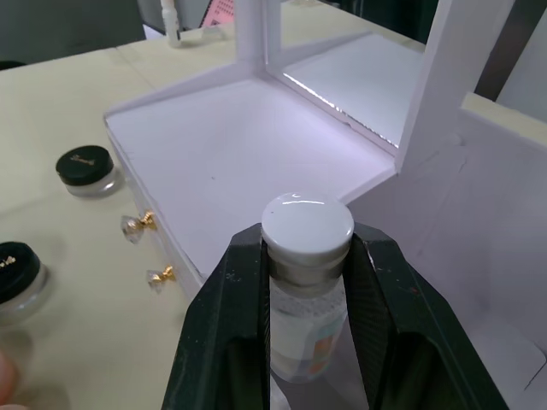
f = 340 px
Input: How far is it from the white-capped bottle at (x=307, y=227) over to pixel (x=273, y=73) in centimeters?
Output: Around 21.4 centimeters
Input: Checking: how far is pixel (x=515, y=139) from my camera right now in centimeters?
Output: Around 18.1 centimeters
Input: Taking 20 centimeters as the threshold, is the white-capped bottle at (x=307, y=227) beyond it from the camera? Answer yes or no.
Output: No
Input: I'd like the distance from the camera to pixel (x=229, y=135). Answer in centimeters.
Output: Around 20.7 centimeters
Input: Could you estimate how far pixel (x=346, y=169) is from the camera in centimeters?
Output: Around 18.2 centimeters
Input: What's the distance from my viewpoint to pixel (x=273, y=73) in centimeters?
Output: Around 26.9 centimeters
